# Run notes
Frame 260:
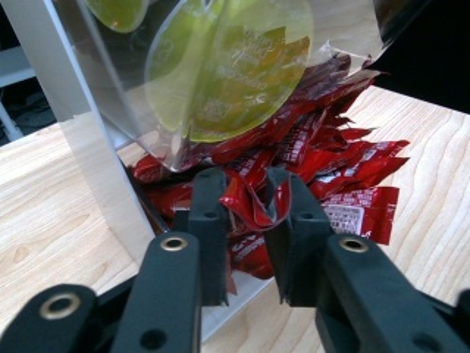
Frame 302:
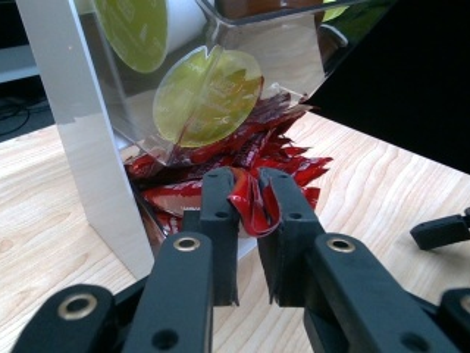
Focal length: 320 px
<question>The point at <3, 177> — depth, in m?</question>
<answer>~0.329 m</answer>
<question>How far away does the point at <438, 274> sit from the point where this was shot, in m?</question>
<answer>~0.274 m</answer>
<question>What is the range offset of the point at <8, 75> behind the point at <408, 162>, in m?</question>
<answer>~1.009 m</answer>
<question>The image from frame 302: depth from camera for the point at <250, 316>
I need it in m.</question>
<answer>~0.231 m</answer>
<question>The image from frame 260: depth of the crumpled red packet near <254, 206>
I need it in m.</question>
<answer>~0.093 m</answer>
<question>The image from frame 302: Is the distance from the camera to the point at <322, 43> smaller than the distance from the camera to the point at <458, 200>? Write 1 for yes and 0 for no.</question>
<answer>1</answer>
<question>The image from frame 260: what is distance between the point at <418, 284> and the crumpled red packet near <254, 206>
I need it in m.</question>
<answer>~0.174 m</answer>
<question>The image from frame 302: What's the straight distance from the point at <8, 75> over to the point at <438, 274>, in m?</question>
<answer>~1.760 m</answer>
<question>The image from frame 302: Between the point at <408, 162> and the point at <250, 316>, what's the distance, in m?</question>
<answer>~0.287 m</answer>
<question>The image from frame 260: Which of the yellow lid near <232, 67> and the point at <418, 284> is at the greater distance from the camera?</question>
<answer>The point at <418, 284></answer>
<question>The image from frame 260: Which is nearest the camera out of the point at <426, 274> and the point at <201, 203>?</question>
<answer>The point at <201, 203></answer>
